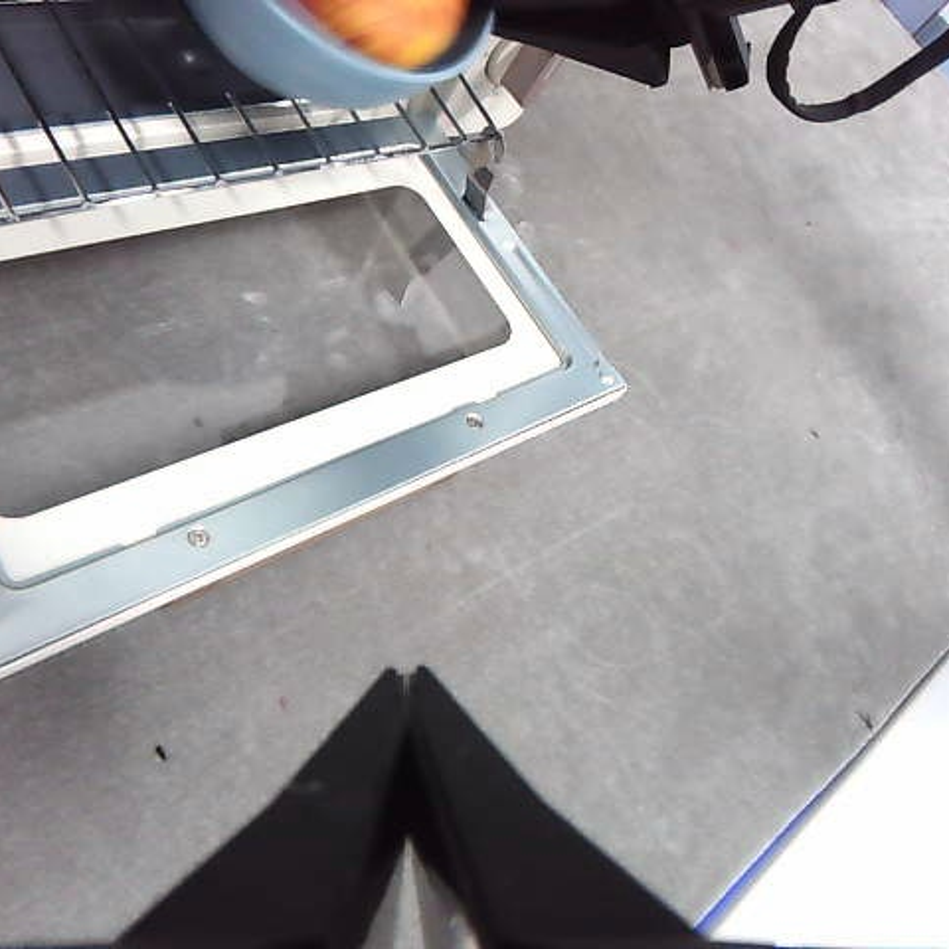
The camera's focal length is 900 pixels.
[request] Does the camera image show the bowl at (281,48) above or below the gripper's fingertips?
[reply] above
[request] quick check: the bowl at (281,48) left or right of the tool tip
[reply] left
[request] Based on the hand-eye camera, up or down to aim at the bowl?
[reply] up
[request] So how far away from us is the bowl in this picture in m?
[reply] 0.313
